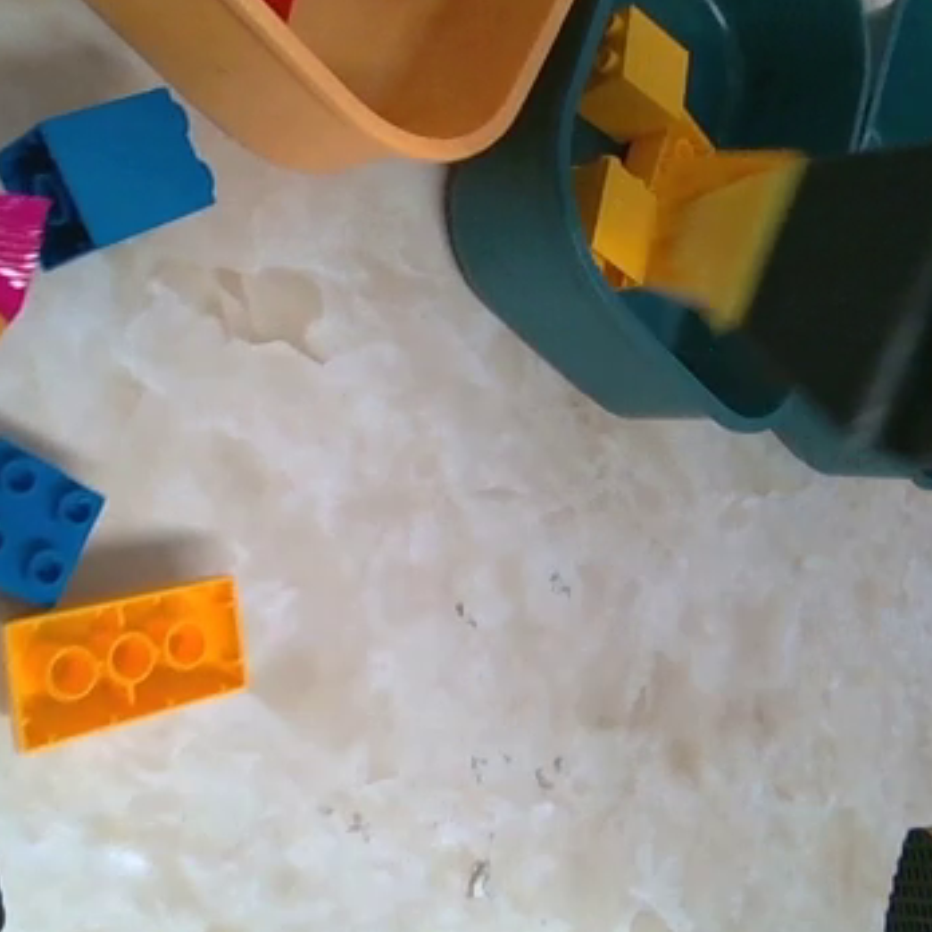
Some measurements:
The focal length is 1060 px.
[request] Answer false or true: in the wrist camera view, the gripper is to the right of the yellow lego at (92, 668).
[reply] True.
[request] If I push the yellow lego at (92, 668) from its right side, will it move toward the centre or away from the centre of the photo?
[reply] Away from the centre.
